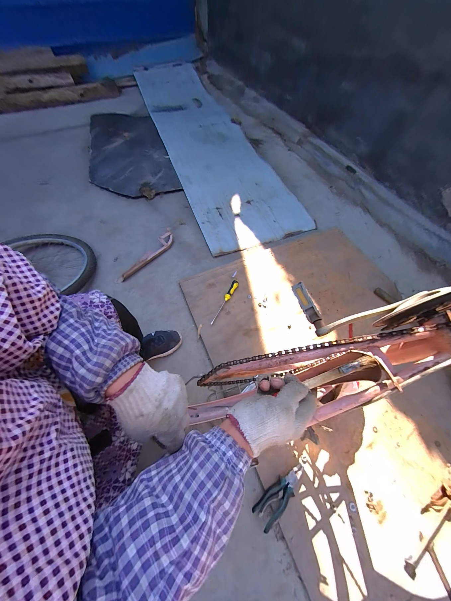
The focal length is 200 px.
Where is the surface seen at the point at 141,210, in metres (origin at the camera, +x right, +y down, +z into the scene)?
(-0.497, -0.530, 1.156)

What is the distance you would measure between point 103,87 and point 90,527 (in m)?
2.64

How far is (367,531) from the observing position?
0.57 meters

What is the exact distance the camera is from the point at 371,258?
3.578ft

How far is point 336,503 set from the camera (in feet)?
1.95

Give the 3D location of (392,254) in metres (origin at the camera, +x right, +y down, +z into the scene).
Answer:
(0.941, -0.257, 1.105)

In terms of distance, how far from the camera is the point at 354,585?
516 mm

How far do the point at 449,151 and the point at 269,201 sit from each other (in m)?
0.91

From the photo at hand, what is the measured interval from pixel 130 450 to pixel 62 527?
237 millimetres

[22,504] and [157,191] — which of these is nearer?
[22,504]

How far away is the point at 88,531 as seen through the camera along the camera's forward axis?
0.17 meters

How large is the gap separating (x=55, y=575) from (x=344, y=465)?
0.80m

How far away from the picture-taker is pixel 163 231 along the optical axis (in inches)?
40.89

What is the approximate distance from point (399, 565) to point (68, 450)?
0.92 meters

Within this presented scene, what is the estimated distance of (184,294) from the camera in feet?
2.98

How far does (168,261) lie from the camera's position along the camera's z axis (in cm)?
100.5

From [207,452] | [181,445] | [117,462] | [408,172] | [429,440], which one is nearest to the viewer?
[207,452]

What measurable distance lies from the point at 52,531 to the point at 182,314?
2.442 feet

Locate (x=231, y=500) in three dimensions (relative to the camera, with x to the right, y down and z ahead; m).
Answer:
(0.007, 0.223, 0.218)

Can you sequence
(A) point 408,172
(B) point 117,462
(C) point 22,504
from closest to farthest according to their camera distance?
(C) point 22,504, (B) point 117,462, (A) point 408,172

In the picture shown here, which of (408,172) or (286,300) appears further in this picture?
(408,172)

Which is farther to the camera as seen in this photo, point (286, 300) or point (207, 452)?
point (286, 300)

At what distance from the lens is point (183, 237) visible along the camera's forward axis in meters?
1.07
